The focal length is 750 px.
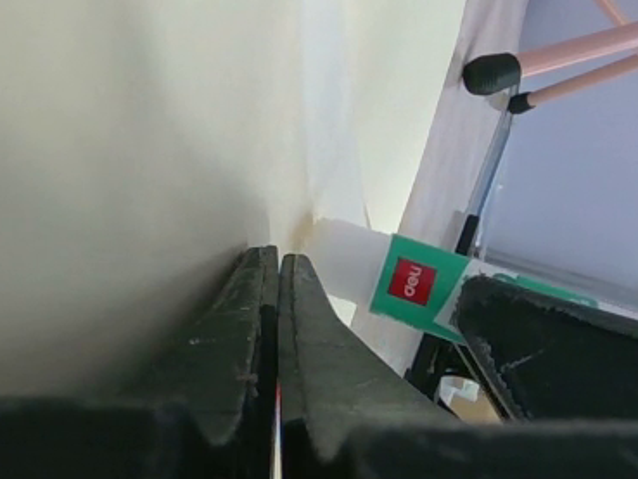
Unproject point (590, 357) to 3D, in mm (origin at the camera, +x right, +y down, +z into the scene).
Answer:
(55, 24, 159)

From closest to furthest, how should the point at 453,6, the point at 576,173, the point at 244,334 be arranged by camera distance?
the point at 244,334 → the point at 453,6 → the point at 576,173

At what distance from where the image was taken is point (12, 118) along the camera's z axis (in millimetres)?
74

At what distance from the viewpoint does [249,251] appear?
0.488 ft

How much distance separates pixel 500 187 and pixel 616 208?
12.6 cm

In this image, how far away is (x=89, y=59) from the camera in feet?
0.274

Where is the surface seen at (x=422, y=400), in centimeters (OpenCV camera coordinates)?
(1.1, 1.7, 8.0)

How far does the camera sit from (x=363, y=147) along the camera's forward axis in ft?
0.708

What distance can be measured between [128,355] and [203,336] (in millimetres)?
22

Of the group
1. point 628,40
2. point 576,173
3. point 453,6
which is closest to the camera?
point 453,6

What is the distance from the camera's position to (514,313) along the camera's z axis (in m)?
0.162

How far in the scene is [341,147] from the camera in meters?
0.194

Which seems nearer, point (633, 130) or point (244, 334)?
point (244, 334)

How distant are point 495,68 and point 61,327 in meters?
0.322

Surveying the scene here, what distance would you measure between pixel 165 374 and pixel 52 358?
1.8 centimetres

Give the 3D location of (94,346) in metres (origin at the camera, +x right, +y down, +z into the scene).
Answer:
(-0.031, 0.015, 0.104)

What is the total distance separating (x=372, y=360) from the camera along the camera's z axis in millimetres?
93

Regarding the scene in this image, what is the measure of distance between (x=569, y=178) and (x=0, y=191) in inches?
32.77

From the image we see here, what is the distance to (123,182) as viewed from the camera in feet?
0.323

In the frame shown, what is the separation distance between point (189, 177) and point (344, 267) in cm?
6.7

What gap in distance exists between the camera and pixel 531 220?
89.4cm

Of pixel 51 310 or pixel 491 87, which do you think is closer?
pixel 51 310

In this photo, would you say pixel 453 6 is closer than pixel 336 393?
No
